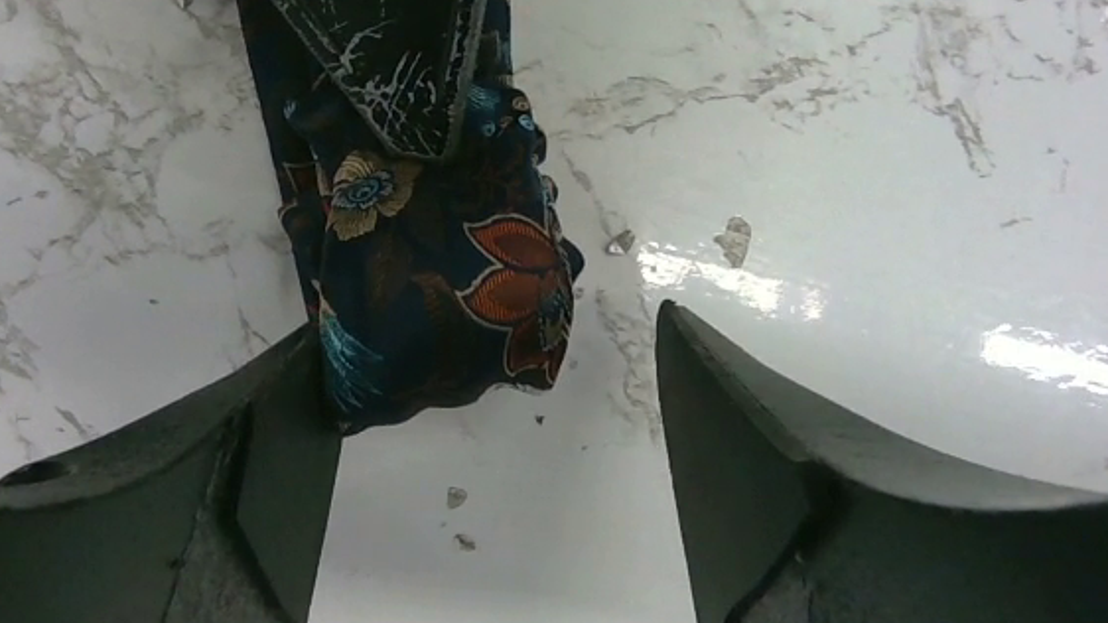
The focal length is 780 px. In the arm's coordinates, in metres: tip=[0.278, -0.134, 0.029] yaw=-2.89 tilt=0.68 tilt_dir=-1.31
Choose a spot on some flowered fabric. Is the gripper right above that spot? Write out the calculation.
Flowered fabric: at (440, 271)
Going straight down, the gripper lands at: (501, 326)
Error right in the image ≈ -0.009 m
Error up in the image ≈ 0.017 m
Image right, in the arm's axes = (cos(yaw), sin(yaw)) = (cos(-2.89), sin(-2.89)) = (-0.969, -0.249)
Image up, in the arm's axes = (-sin(yaw), cos(yaw)) = (0.249, -0.969)
Move = error right × image right + error up × image up = -0.009 × (-0.969, -0.249) + 0.017 × (0.249, -0.969) = (0.013, -0.014) m
Target = tip + move = (0.278, -0.134) + (0.013, -0.014) = (0.291, -0.148) m
Distance to move = √(0.013² + (-0.014)²) = 0.019 m
Lined up (within 0.02 m)? 0.019 < 0.02, so yes
